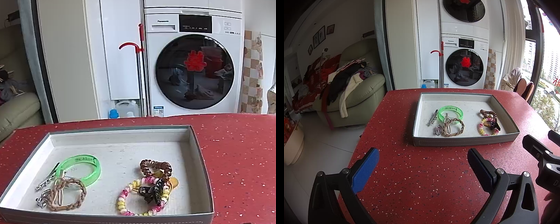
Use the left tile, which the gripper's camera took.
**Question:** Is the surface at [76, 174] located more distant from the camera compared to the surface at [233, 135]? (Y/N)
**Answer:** N

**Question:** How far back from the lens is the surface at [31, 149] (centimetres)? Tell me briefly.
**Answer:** Around 43.8 centimetres.

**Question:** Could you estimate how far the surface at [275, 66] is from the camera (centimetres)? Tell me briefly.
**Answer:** About 132.4 centimetres from the camera.

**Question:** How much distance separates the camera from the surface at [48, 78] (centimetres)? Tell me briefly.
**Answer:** Depth: 109.6 centimetres.

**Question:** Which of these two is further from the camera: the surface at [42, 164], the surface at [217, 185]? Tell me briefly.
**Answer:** The surface at [42, 164], by depth.

